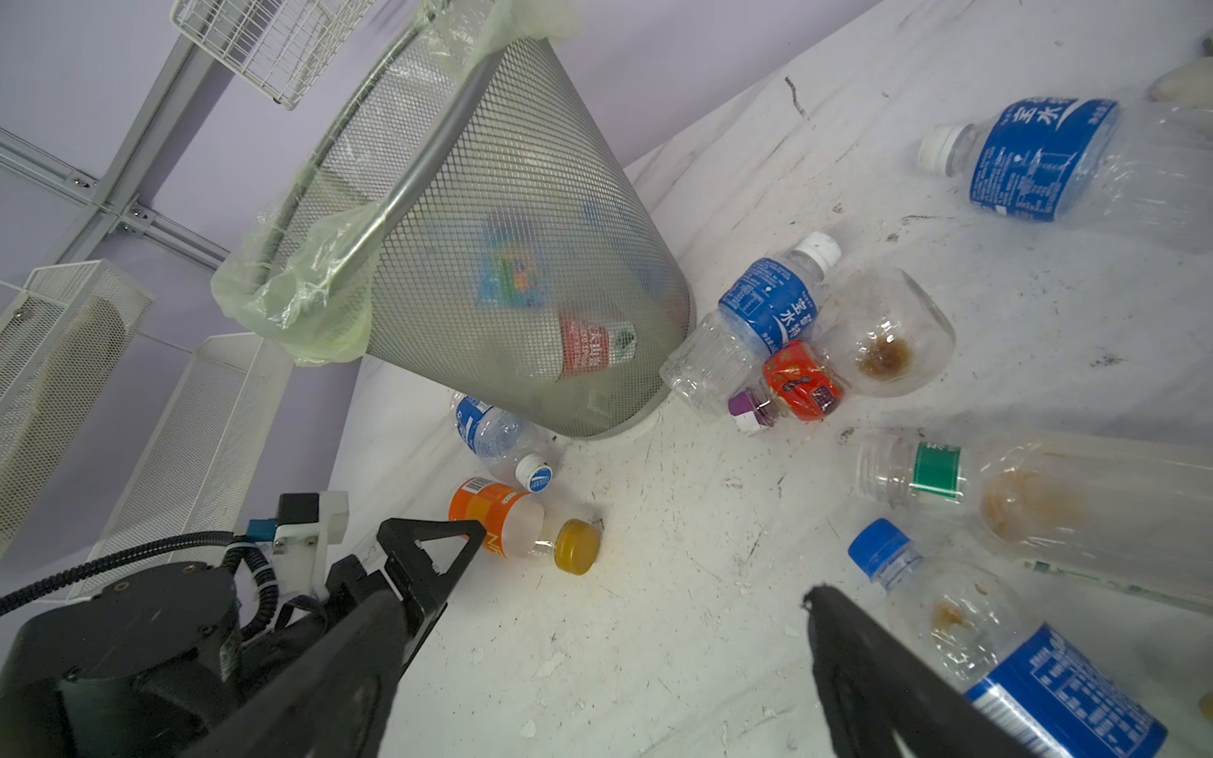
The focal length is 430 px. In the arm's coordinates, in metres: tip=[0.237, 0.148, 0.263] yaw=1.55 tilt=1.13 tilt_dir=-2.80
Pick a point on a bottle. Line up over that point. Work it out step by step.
Bottle: pixel (1042, 167)
Going straight down, the gripper lands at: (838, 628)
Offset right in the image ≈ 0.182 m
Offset up in the image ≈ 0.220 m
Image right, in the arm's axes = (cos(yaw), sin(yaw)) = (cos(1.55), sin(1.55)) = (0.021, 1.000)
Image up, in the arm's axes = (-sin(yaw), cos(yaw)) = (-1.000, 0.021)
Move = offset right × image right + offset up × image up = 0.182 × (0.021, 1.000) + 0.220 × (-1.000, 0.021) = (-0.216, 0.187) m
Target = tip + move = (0.237, 0.148) + (-0.216, 0.187) = (0.021, 0.335) m
Distance to move = √((-0.216)² + 0.187²) = 0.286 m
Already lined up (within 0.02 m)? 0.286 ≥ 0.02, so no
